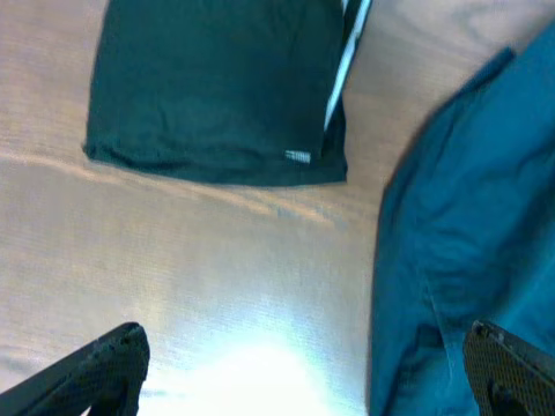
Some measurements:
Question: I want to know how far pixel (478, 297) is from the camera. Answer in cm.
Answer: Roughly 34.2 cm.

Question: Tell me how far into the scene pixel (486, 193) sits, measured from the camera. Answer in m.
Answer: That's 0.359 m.

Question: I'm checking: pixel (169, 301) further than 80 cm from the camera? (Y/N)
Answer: N

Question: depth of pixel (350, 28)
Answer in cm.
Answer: The depth is 35.0 cm.

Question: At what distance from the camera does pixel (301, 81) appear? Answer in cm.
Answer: Its depth is about 35.5 cm.

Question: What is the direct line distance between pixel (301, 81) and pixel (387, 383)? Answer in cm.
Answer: That's roughly 29.3 cm.

